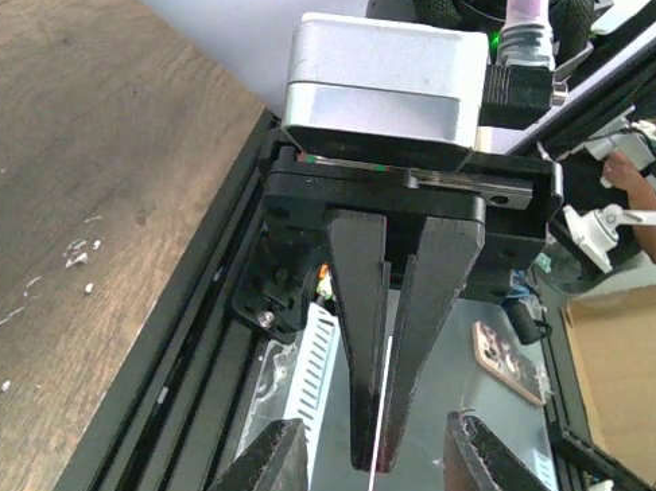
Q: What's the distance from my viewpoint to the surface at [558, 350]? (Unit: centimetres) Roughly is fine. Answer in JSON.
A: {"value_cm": 90}
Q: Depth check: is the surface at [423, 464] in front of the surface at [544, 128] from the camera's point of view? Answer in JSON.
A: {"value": true}
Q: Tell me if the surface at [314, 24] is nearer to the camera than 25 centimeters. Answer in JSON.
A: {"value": true}
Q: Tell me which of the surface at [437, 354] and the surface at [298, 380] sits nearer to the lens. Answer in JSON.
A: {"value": "surface at [298, 380]"}
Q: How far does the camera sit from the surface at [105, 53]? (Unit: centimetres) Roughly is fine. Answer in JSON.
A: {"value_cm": 57}
